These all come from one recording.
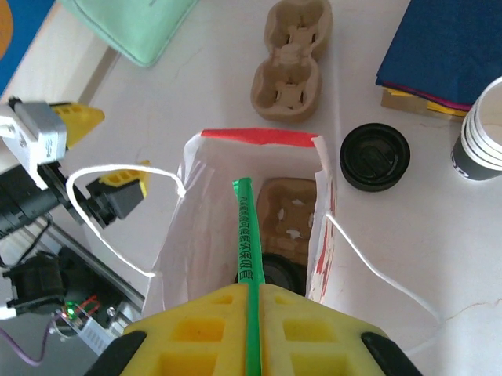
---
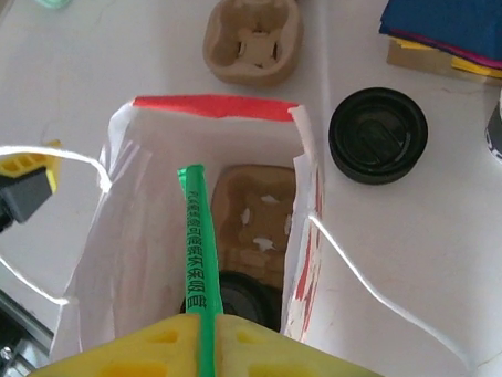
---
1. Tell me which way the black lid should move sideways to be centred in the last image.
Left.
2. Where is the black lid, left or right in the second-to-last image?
Right.
